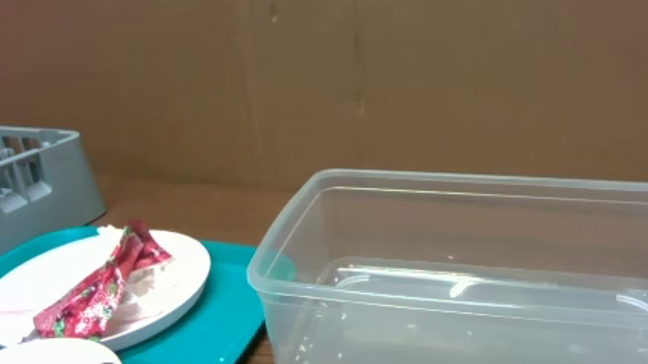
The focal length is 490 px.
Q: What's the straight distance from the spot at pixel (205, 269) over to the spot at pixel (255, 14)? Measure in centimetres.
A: 31.7 cm.
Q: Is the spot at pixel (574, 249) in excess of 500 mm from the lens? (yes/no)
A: No.
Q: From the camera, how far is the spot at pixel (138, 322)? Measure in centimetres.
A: 40.8 cm.
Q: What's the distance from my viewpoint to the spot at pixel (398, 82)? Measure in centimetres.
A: 58.4 cm.
